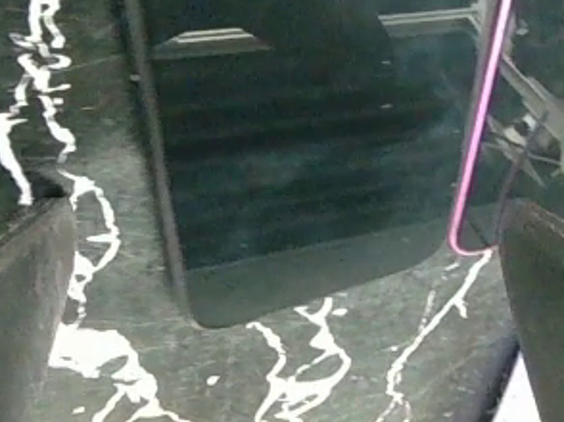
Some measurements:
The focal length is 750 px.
> How far from the camera would you say point (x=23, y=135) is?
A) 2 centimeters
B) 14 centimeters
C) 3 centimeters
D) 7 centimeters
B
> How big is the depth gap between point (x=551, y=148) and point (x=104, y=221)?
A) 3 centimeters
B) 8 centimeters
C) 5 centimeters
D) 2 centimeters
A
> Tell me the distance from the viewpoint to point (x=108, y=131).
A) 14 centimeters
B) 30 centimeters
C) 63 centimeters
D) 131 centimeters
A
> How far is point (x=265, y=384) from me, looking through this camera?
A) 8 centimeters
B) 13 centimeters
C) 38 centimeters
D) 22 centimeters
D
> how far apart point (x=265, y=384) and point (x=154, y=106)
A) 11 centimeters
B) 24 centimeters
A
> What's the range from the camera to point (x=154, y=106)?
A) 6 centimeters
B) 60 centimeters
C) 29 centimeters
D) 14 centimeters
D
> depth from camera for point (x=540, y=357)
A) 13 centimeters
B) 8 centimeters
A
